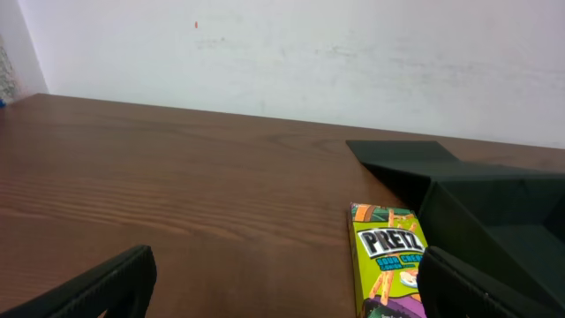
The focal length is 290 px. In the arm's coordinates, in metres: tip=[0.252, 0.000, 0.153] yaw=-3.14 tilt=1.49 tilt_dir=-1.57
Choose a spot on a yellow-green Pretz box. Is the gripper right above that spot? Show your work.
Yellow-green Pretz box: at (387, 260)
Spot straight below the gripper: below the image
Gap right in the image ~ 0.111 m
Gap up in the image ~ 0.120 m
Image right, in the arm's axes = (cos(yaw), sin(yaw)) = (cos(-3.14), sin(-3.14)) = (-1.000, -0.002)
Image up, in the arm's axes = (-sin(yaw), cos(yaw)) = (0.002, -1.000)
Move = gap right * image right + gap up * image up = 0.111 * (-1.000, -0.002) + 0.120 * (0.002, -1.000) = (-0.111, -0.120) m
Target = tip + move = (0.252, 0.000) + (-0.111, -0.120) = (0.141, -0.120) m
Length of the move = sqrt((-0.111)**2 + (-0.120)**2) = 0.163 m
Lined up (within 0.02 m)? 0.163 >= 0.02, so no
